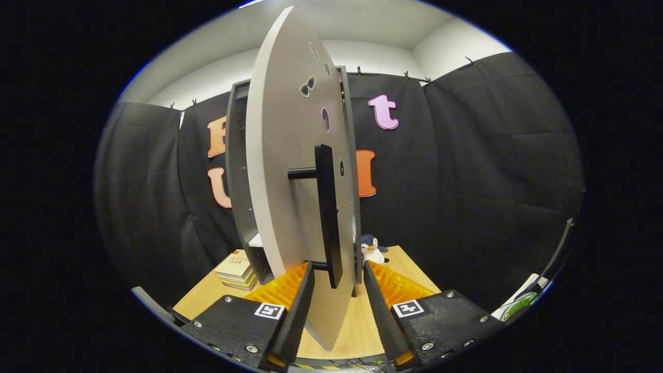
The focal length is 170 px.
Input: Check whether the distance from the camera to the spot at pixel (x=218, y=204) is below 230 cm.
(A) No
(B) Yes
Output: (B)
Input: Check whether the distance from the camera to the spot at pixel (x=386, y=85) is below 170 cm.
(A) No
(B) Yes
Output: (B)
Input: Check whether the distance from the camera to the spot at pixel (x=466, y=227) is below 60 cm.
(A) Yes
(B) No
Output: (B)
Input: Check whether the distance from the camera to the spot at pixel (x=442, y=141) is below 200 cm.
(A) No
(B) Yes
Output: (B)
